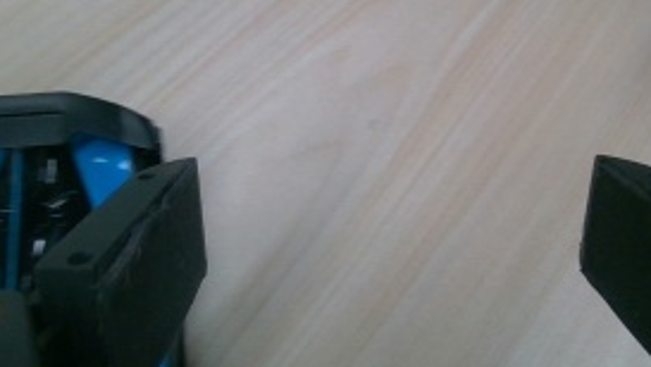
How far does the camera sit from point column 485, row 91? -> 19.3 centimeters.
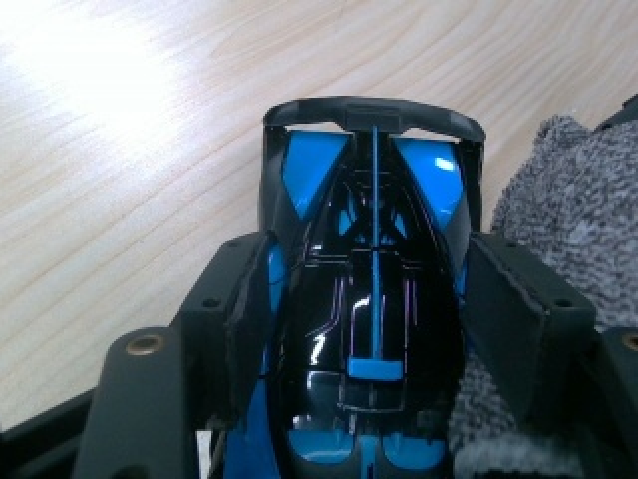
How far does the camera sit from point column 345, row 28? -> 22.1 centimeters.
